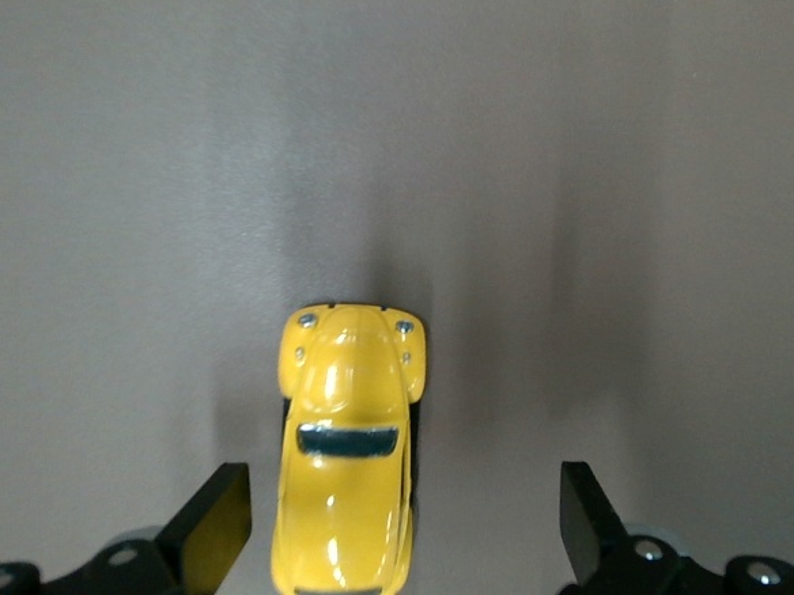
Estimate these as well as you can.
left/right distance from the fingertips to the yellow beetle car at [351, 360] Answer: 0.016 m left.
